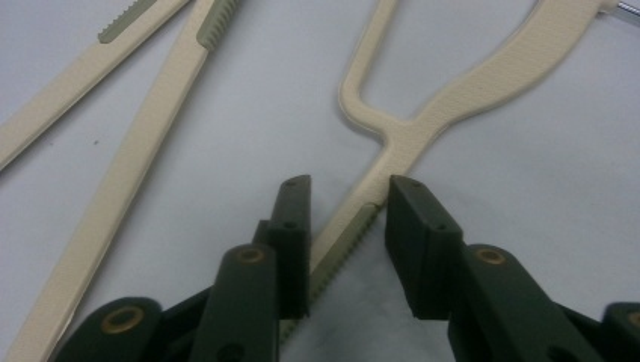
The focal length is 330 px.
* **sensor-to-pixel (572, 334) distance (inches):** 1.9
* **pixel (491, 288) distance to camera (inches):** 2.3
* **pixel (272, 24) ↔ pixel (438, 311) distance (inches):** 4.3
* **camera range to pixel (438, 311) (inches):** 2.9
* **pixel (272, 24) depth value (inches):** 4.7
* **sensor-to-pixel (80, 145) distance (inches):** 4.6
